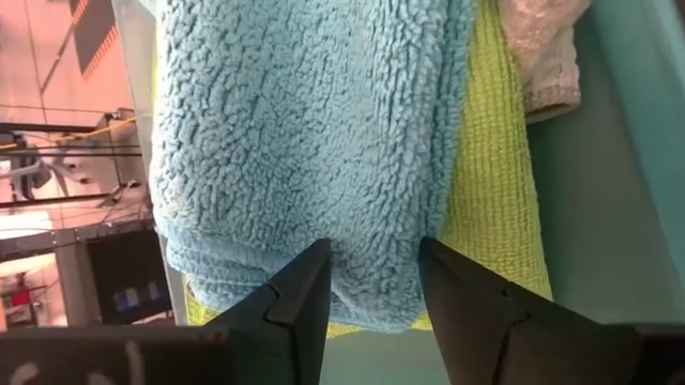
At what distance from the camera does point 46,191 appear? ~2800 mm
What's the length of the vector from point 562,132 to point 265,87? ~101 mm
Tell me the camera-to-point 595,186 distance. ~113 mm
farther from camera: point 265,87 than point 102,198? no
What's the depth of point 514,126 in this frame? ~102 mm
